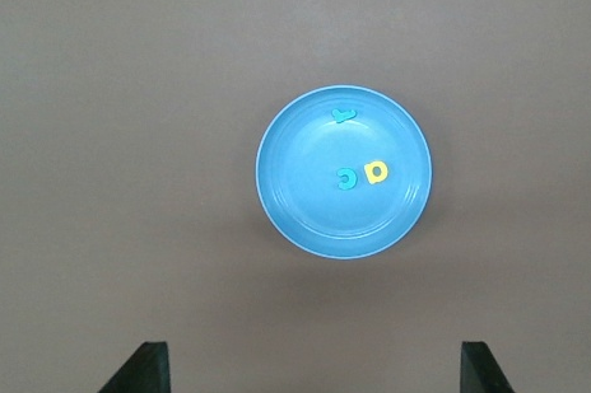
The blue plate seen at (x=341, y=160): how wide? In millimeters, please.
Answer: About 195 mm, judging by the image.
